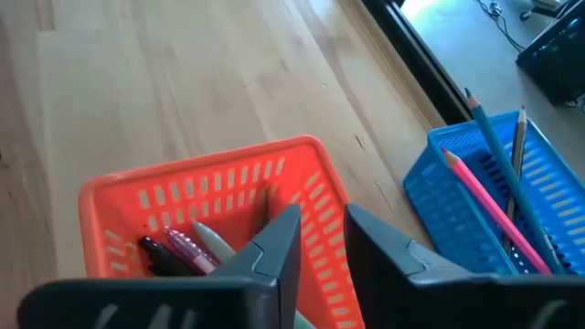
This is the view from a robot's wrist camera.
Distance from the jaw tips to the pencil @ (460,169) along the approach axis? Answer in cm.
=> 7.1 cm
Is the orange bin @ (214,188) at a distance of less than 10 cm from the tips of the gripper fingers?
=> yes
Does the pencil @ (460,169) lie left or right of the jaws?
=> right
